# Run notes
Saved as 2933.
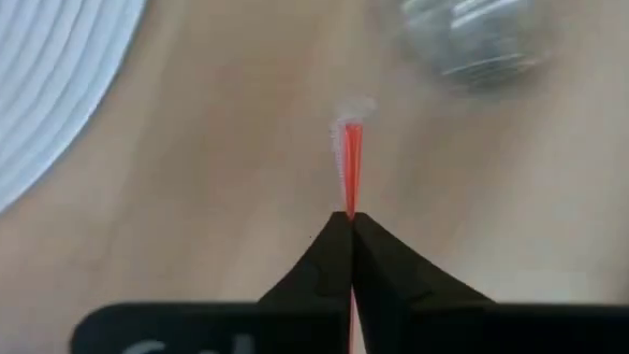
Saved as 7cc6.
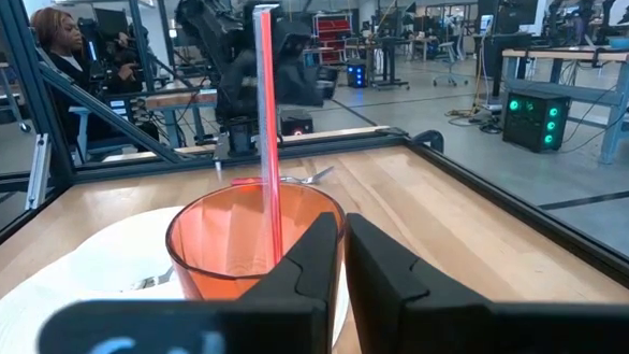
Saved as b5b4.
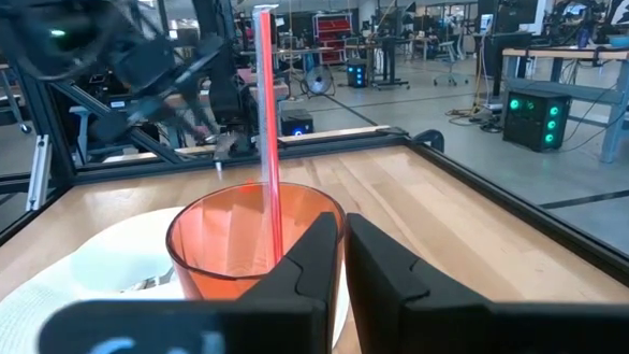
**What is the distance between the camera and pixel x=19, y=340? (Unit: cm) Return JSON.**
{"value_cm": 32.8}

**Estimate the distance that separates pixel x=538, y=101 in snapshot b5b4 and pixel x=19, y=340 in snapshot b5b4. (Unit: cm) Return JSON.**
{"value_cm": 352.4}

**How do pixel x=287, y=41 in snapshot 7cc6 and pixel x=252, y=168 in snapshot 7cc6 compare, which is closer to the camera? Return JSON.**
{"value": "pixel x=287, y=41 in snapshot 7cc6"}

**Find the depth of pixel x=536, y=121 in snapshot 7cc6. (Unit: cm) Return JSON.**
{"value_cm": 299.5}

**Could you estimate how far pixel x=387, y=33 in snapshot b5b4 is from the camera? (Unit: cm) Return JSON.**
{"value_cm": 490.7}

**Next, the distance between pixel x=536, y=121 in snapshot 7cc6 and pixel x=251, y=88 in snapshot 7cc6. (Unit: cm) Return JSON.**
{"value_cm": 322.2}

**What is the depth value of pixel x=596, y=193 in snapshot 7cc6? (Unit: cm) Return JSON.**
{"value_cm": 226.9}

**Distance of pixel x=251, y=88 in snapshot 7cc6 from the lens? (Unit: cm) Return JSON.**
{"value_cm": 50.9}

